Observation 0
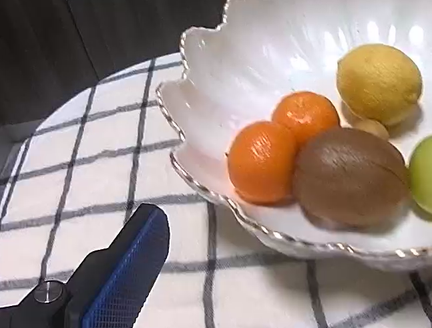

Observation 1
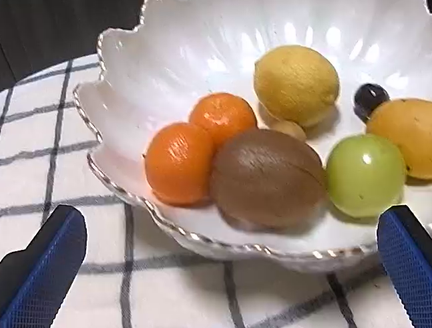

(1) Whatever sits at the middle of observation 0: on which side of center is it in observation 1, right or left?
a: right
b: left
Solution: b
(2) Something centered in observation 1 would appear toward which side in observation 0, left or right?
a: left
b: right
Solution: b
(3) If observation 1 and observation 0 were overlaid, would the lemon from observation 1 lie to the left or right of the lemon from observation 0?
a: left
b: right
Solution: a
